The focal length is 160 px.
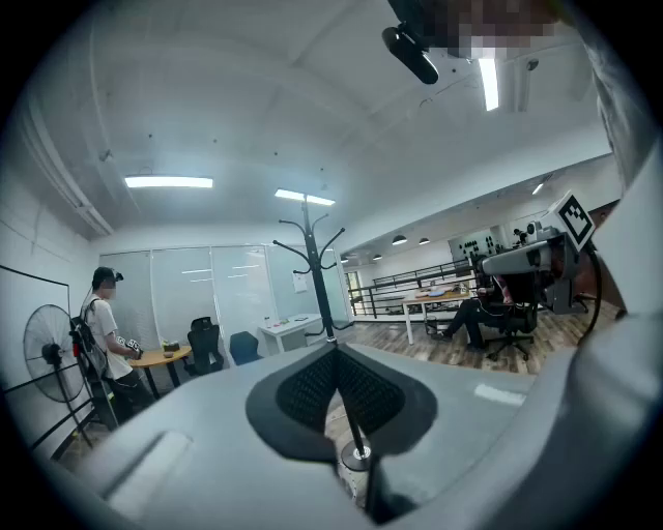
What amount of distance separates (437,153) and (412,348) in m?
3.56

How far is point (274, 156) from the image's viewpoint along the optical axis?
7.763ft

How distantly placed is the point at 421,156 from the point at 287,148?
260.3cm

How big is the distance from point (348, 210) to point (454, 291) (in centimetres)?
317.5

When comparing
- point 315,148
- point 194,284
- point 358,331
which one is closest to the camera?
point 194,284

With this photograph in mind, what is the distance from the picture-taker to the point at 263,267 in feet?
9.96

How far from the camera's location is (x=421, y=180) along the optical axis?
8.786 feet

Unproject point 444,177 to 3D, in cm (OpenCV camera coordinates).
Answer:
(211.6, -171.4, 234.4)

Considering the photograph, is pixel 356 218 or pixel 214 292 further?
pixel 356 218

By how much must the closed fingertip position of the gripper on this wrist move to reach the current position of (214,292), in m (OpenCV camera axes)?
(-2.084, 0.384, 2.231)

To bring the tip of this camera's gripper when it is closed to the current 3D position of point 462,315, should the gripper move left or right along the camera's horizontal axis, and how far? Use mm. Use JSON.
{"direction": "right", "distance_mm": 1549}

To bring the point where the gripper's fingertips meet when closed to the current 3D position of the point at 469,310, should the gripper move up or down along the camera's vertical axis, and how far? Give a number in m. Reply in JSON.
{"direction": "down", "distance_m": 0.455}

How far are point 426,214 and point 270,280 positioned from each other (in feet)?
11.12

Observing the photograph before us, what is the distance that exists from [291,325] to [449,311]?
10.172 ft

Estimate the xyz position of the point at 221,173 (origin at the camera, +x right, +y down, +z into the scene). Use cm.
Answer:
(-202.5, -170.9, 220.9)

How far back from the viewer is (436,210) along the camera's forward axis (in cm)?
256.2

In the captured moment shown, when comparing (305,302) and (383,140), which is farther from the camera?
(305,302)

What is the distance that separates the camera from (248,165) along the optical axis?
2298 mm

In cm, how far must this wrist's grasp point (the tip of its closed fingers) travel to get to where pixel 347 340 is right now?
334.2

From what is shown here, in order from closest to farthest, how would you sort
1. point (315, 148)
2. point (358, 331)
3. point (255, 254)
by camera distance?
point (315, 148) < point (255, 254) < point (358, 331)

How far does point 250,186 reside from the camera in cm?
276.3

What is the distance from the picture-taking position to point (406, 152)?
8.623ft

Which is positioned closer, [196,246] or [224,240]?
[196,246]

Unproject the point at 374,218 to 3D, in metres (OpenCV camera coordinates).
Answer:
(0.977, -1.157, 3.542)

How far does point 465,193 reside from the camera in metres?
2.13

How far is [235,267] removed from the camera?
8.772 feet

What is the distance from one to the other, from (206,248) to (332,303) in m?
3.07
